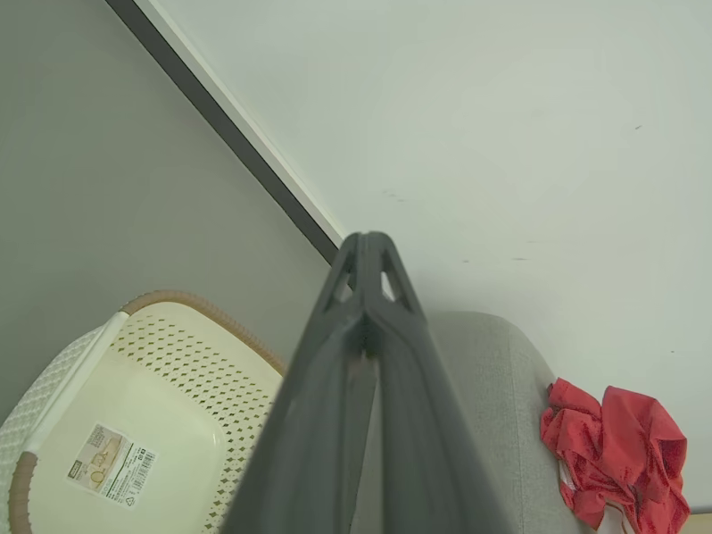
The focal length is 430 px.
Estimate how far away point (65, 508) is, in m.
0.386
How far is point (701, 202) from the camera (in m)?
0.664
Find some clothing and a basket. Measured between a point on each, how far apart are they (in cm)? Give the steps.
Clothing: pixel (620, 450), depth ≈ 54.4 cm
Basket: pixel (147, 390), depth ≈ 49.6 cm
Difference in the image plane ≈ 59.4 cm
Depth difference = 54.4 - 49.6 = 4.8 cm
Distance = √(difference in the image plane² + depth difference²) = √(59.4² + 4.8²) = 59.6 cm
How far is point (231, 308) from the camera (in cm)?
63.5
